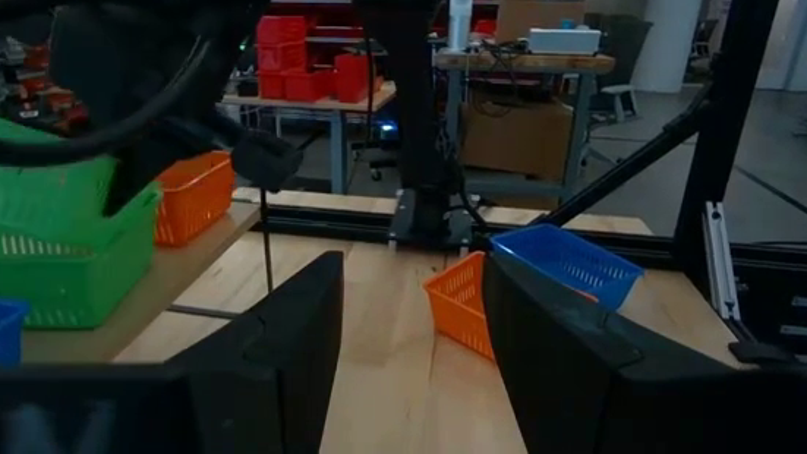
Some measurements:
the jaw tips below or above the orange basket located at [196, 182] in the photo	below
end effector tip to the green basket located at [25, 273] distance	27.2 cm
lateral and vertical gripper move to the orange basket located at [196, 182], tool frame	17.0 cm to the left / 7.5 cm down
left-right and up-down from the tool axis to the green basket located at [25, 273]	21.6 cm to the left / 8.1 cm down
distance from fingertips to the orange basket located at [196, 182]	35.0 cm
